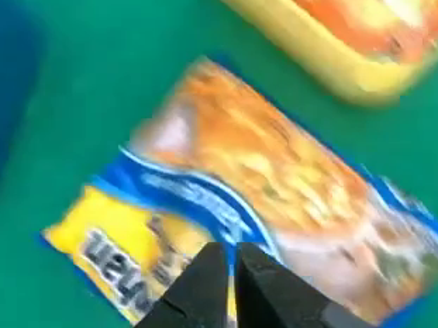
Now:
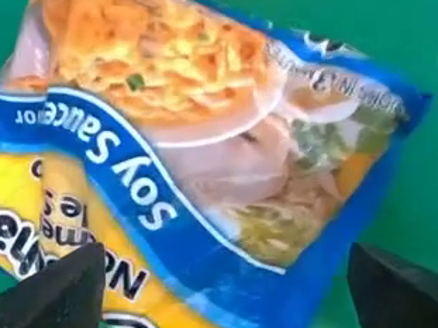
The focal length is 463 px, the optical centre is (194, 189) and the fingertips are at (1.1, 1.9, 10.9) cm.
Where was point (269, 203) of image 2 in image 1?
[349, 302]
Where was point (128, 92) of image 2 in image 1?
[263, 197]
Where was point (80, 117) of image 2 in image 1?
[222, 205]
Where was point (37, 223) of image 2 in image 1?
[145, 267]
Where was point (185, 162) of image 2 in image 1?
[296, 260]
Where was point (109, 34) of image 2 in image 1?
[253, 148]
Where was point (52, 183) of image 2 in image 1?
[178, 243]
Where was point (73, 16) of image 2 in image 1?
[225, 124]
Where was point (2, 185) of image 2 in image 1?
[121, 229]
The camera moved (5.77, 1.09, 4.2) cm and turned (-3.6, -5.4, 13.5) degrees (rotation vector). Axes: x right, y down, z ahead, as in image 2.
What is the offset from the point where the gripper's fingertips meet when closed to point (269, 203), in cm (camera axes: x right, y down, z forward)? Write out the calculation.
Same point in image 1: (349, 302)
Lens distortion: small
Without the rotation = (349, 302) rotated by (3.6, 5.4, -13.5) degrees = (417, 230)
Shift in x = 417 - 269 = 148 px
Pixels from centre = 417 - 194 = 223 px
Depth = (focal length × move right - pixels from centre × move ahead) / shift = (463 × 5.77 - 223 × 4.2) / 148 = (2671.51 - 936.6) / 148 = 1734.91 / 148 = 11.7 cm
Right of the camera = (x - centre x) × depth / focal length = (269 - 194) × 11.7 / 463 = 1.9 cm
Down from the camera = (y - centre y) × depth / focal length = (203 - 189) × 11.7 / 463 = 0.4 cm
From the fingertips = (right, down, depth) - fingertips = (1.9, 0.4, 11.7) - (1.1, 1.9, 10.9) = (0.8, -1.5, 0.8) cm
Between the fingers? maybe
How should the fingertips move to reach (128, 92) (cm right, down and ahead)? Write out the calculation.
Same point in image 1: (263, 197)
Lens distortion: small
Without the rotation = (263, 197) rotated by (3.6, 5.4, -13.5) degrees = (305, 146)
Shift in x = 305 - 128 = 177 px
Pixels from centre = 305 - 194 = 111 px
Depth = (focal length × move right - pixels from centre × move ahead) / shift = (463 × 5.77 - 111 × 4.2) / 177 = (2671.51 - 466.2) / 177 = 2205.31 / 177 = 12.5 cm
Right of the camera = (x - centre x) × depth / focal length = (128 - 194) × 12.5 / 463 = -1.8 cm
Down from the camera = (y - centre y) × depth / focal length = (92 - 189) × 12.5 / 463 = -2.6 cm
From the fingertips = (right, down, depth) - fingertips = (-1.8, -2.6, 12.5) - (1.1, 1.9, 10.9) = (-2.9, -4.5, 1.6) cm
Between the fingers? no
